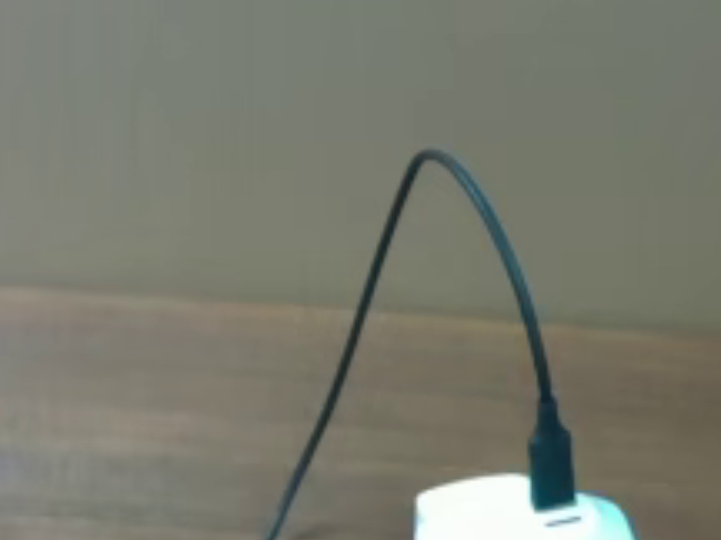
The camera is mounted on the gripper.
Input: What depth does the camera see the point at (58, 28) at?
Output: ~0.669 m.
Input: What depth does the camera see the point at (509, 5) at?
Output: ~0.589 m.
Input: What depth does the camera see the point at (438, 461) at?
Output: ~0.497 m.
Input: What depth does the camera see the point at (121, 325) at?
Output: ~0.665 m.
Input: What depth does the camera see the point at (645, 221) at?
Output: ~0.610 m.
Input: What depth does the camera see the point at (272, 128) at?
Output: ~0.655 m.
